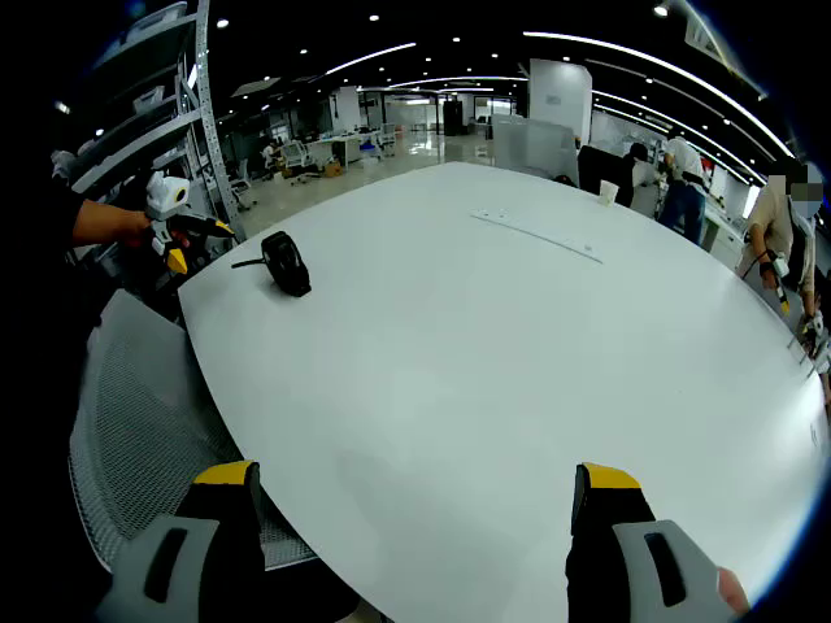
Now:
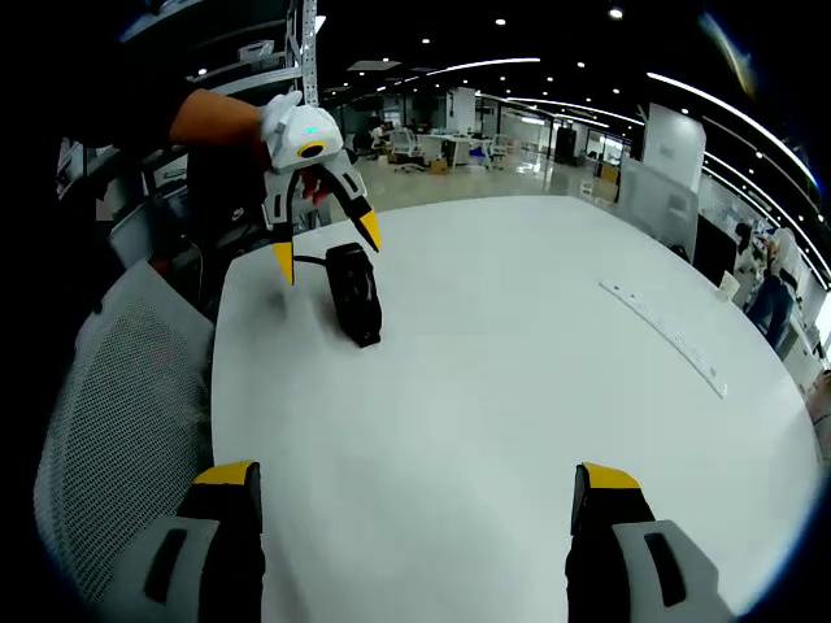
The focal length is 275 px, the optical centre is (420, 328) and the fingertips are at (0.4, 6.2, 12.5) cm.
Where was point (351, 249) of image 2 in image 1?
[278, 235]
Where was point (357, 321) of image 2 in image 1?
[292, 281]
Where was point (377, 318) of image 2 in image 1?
[306, 276]
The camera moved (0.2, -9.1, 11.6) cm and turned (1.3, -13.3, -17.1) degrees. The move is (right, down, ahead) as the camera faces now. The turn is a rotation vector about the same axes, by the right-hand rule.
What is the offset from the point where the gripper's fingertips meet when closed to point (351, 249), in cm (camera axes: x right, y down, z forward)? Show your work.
Same point in image 1: (278, 235)
Lens distortion: too large to triangulate
Depth ≈ 28.5 cm
Right of the camera ≈ -7.5 cm
Down from the camera ≈ -8.6 cm
Offset = (right, down, depth) - fingertips = (-7.5, -8.6, 28.5) - (0.4, 6.2, 12.5) = (-7.9, -14.8, 16.0) cm
Between the fingers? no
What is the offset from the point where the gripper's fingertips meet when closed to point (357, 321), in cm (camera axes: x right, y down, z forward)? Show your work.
Same point in image 1: (292, 281)
Lens distortion: too large to triangulate
Depth ≈ 29.1 cm
Right of the camera = (x - centre x) · depth / focal length = (357 - 420) · 29.1 / 275 = -6.7 cm
Down from the camera = (y - centre y) · depth / focal length = (321 - 328) · 29.1 / 275 = -0.7 cm
Offset = (right, down, depth) - fingertips = (-6.7, -0.7, 29.1) - (0.4, 6.2, 12.5) = (-7.1, -6.9, 16.6) cm
Between the fingers? no
